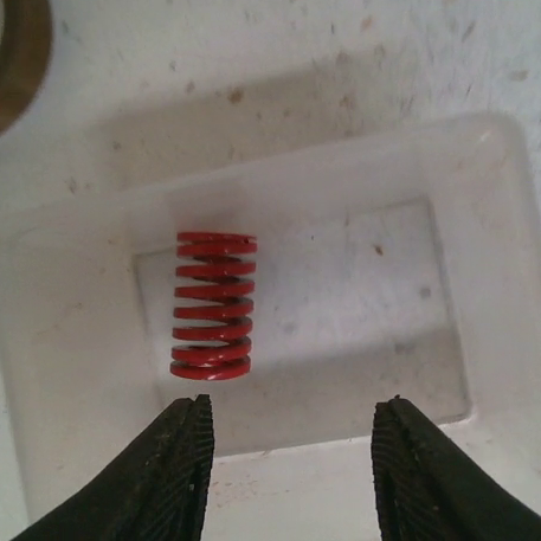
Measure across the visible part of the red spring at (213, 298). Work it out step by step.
Actual size: about 5.0 cm
Opposite edges: (209, 380), (217, 234)
Size in pixels = sqrt((217 - 209)^2 + (380 - 234)^2) = 146 px
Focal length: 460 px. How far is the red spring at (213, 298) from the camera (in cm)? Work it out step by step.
Depth = focal length * actual size / size in pixels = 460 * 5.0 / 146 = 15.8 cm
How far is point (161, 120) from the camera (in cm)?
19.1
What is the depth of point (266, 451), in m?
0.187
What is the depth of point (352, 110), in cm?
18.2
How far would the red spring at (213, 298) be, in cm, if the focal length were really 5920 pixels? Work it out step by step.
Depth = focal length * actual size / size in pixels = 5920 * 5.0 / 146 = 202.7 cm
